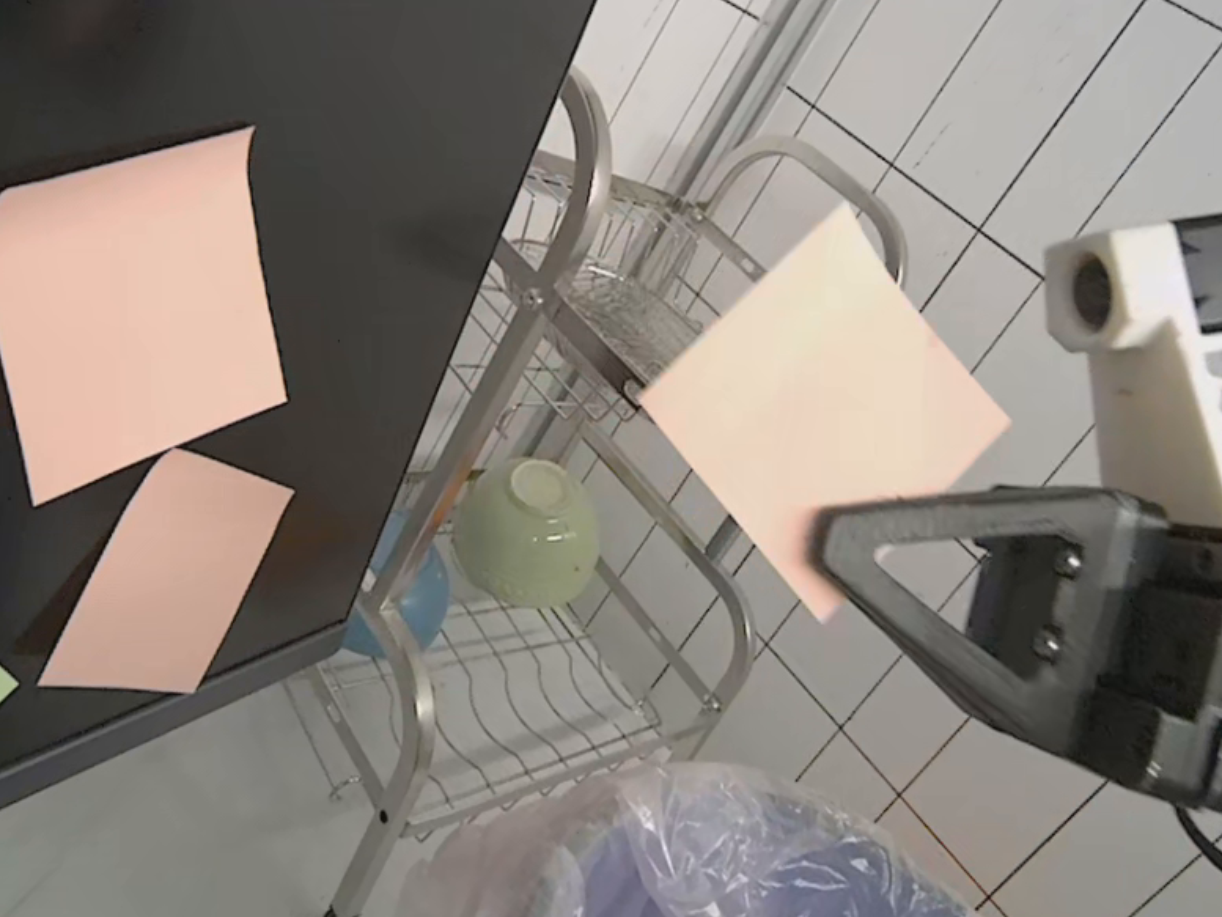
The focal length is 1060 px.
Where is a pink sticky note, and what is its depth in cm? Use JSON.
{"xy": [823, 408], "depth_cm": 26.8}
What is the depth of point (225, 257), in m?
0.291
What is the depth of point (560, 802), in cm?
33.2
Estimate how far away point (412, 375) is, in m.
0.410
